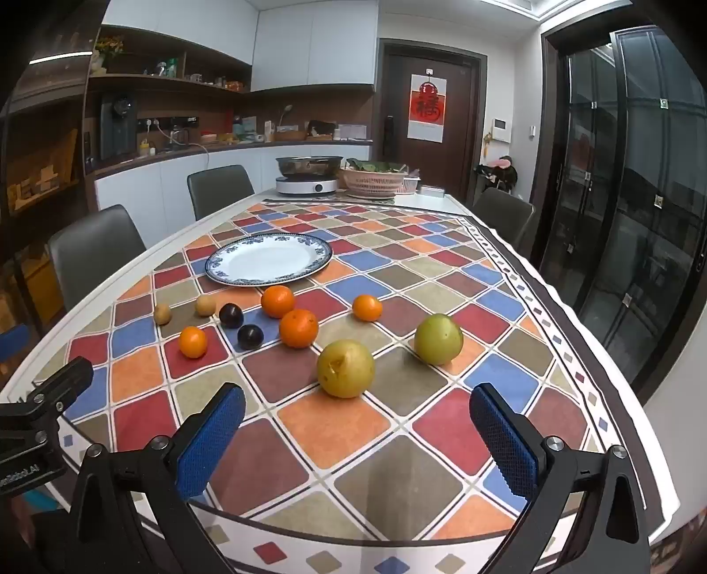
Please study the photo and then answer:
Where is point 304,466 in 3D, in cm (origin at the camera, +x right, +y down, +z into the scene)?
(-3.7, 11.3, 16.3)

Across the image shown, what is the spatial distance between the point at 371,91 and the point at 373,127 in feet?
1.101

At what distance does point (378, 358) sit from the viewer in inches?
10.33

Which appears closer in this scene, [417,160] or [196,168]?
[196,168]

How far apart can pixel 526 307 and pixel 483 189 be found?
2.120 m

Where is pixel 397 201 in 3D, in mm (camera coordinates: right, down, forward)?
(145, -381, 951)

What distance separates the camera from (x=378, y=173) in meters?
0.830

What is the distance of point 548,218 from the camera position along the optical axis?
1.572 m

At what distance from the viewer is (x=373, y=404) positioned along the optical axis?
21.5 centimetres

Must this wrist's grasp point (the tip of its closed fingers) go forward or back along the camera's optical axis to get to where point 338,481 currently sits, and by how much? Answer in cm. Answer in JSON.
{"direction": "forward", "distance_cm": 2.6}

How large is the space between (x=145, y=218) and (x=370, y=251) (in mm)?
1076

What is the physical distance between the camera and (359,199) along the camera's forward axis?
0.928 meters

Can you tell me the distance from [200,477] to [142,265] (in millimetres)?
550

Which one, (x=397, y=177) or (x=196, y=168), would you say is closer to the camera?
(x=397, y=177)

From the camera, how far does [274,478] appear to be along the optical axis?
0.152m

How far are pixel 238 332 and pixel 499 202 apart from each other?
93.0cm

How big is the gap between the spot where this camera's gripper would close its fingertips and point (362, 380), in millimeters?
75

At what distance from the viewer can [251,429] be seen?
7.23 inches

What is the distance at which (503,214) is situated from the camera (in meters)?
0.778

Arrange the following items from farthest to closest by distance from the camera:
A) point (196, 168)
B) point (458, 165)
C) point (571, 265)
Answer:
point (458, 165) → point (571, 265) → point (196, 168)

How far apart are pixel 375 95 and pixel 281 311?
232.8 centimetres

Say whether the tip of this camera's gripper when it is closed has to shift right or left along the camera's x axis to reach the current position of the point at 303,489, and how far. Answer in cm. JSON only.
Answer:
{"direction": "left", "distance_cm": 3.7}

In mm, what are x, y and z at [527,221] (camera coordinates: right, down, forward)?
(499, -242, 664)

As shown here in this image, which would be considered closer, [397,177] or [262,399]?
[262,399]

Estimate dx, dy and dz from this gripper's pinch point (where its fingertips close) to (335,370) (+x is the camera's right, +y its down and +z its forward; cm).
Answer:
(-1.8, 1.3, 6.8)

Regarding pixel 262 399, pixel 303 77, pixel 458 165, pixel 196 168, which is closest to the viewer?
pixel 262 399

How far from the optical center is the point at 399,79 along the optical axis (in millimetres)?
1832
